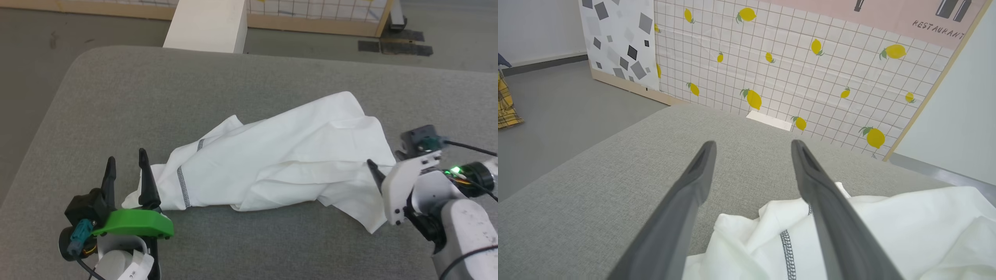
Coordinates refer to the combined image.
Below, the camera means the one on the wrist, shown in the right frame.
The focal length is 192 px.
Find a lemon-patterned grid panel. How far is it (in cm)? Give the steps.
Pixel: (790, 65)
Opposite edges: (654, 34), (919, 105)
Size in the image = √((919 - 654)² + (105 - 34)²) = 274 px
Actual size ≈ 121.3 cm
Depth = focal length × actual size / size in the image = 192 × 121.3 / 274 = 85.0 cm
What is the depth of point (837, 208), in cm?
6.8
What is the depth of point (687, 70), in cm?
98.4
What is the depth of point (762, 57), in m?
0.837
